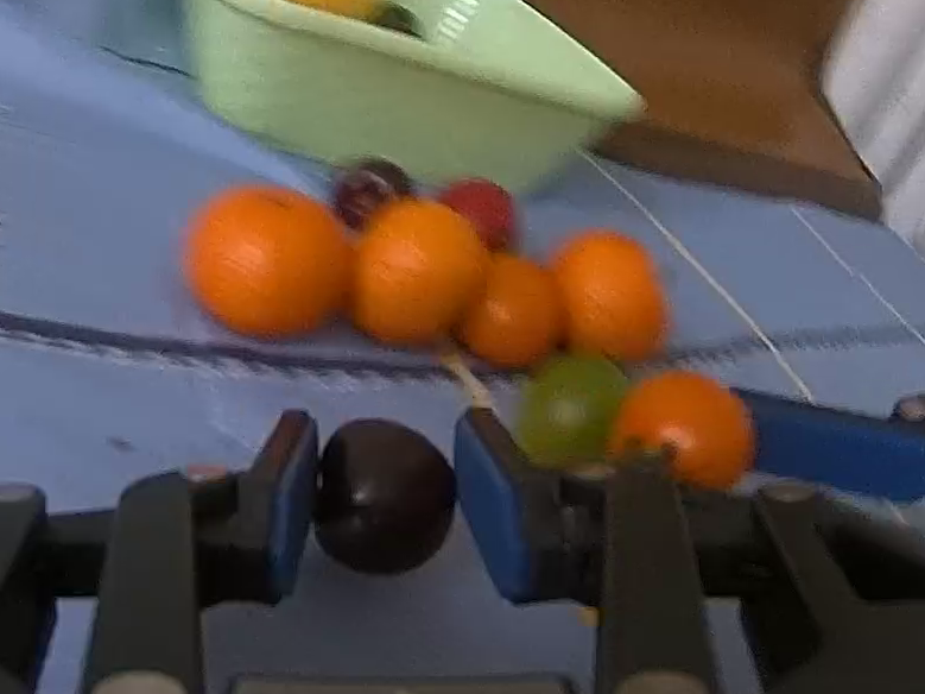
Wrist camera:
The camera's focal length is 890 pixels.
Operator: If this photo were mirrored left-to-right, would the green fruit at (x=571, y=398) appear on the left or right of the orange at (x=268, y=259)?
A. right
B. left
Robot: B.
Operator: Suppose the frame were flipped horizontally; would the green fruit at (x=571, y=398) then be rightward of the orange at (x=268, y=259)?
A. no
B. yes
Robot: A.
